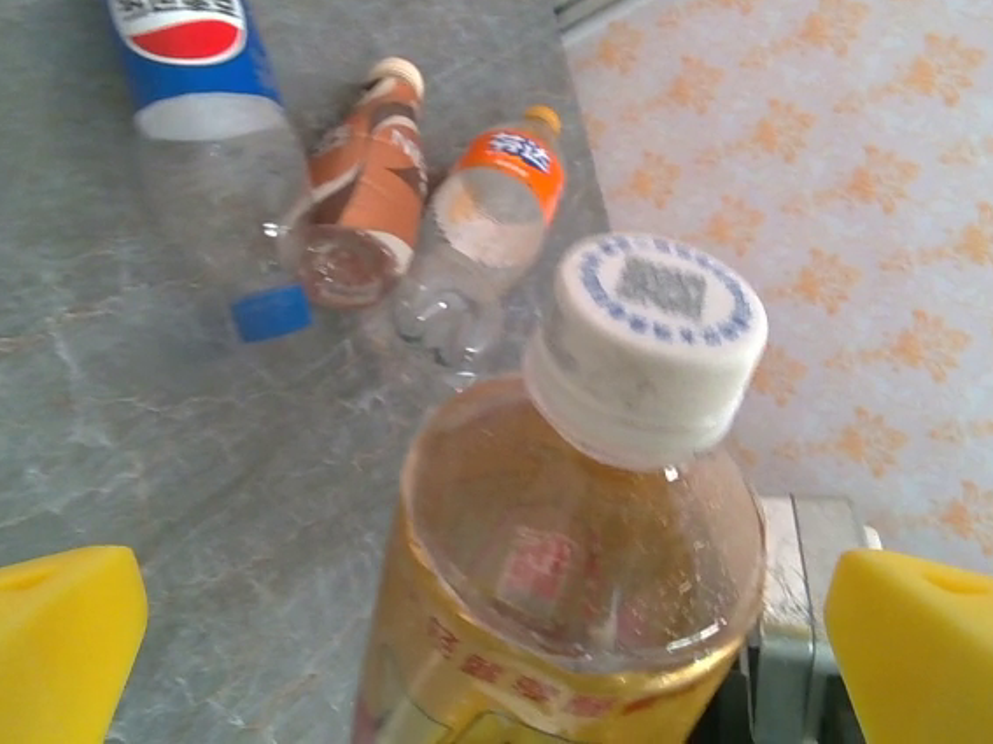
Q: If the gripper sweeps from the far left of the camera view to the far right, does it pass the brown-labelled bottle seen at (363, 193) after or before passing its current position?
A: Before.
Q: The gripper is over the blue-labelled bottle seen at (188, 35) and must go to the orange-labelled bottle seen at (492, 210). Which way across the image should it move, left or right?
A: Right.
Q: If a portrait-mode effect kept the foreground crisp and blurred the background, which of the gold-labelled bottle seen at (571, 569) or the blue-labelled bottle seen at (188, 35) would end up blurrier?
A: The blue-labelled bottle.
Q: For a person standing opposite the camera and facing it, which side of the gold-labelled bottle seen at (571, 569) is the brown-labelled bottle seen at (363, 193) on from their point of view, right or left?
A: Right.
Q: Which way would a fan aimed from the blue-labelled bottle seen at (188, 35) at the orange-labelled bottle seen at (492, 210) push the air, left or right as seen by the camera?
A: Right.
